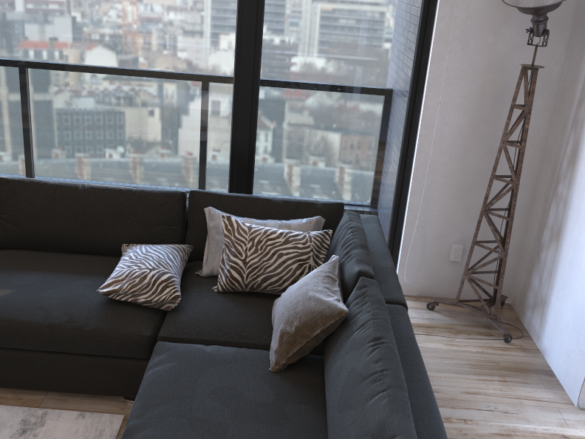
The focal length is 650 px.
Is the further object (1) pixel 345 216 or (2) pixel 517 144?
(2) pixel 517 144

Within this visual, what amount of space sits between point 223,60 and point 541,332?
87.0 inches

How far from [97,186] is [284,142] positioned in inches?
41.7

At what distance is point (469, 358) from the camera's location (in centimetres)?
332

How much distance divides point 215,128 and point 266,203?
2.21 ft

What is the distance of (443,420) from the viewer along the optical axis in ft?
9.32

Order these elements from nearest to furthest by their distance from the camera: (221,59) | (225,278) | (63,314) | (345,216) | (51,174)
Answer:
(63,314)
(225,278)
(345,216)
(221,59)
(51,174)

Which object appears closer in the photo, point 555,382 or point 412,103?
point 555,382

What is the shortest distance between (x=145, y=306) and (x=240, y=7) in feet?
5.35

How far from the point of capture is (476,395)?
119 inches

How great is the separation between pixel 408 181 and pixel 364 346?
1.78m

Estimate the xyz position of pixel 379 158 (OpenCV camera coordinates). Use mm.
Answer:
(489, -344, 3710)

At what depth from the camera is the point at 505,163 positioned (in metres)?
3.63

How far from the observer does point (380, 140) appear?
367cm

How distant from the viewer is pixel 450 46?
3.40 metres

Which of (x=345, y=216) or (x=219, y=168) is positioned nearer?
(x=345, y=216)

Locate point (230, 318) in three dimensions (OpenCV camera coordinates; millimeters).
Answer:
(-259, 414, 2746)

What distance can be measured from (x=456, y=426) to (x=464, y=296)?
4.05ft

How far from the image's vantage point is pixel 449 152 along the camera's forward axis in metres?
3.61

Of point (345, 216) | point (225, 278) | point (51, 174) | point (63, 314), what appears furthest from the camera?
point (51, 174)

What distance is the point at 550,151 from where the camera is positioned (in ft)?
11.5

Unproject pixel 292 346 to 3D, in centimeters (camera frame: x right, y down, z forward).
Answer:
(0, 47, 243)

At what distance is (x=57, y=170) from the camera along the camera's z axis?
12.3 ft
